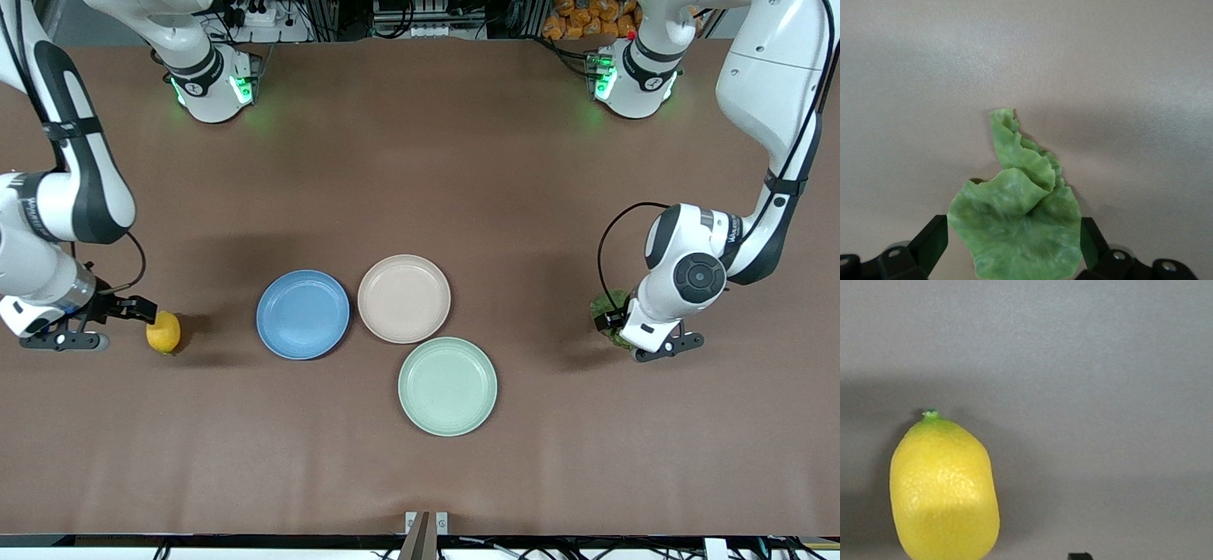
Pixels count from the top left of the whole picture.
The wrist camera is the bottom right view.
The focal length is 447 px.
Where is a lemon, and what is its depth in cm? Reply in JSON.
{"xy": [943, 495], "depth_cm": 22.5}
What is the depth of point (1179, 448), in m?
0.282
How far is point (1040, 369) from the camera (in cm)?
27.7
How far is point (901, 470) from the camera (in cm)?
23.3
